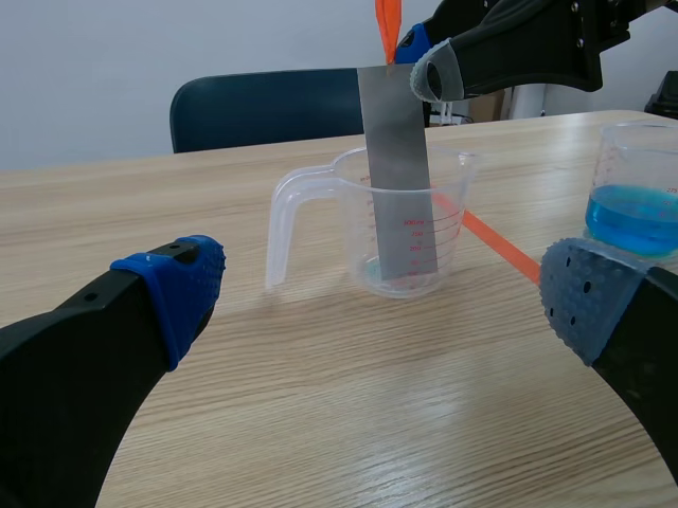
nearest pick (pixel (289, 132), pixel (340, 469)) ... pixel (340, 469)
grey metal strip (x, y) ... (398, 170)
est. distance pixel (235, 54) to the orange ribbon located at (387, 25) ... 105.5 centimetres
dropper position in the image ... not visible
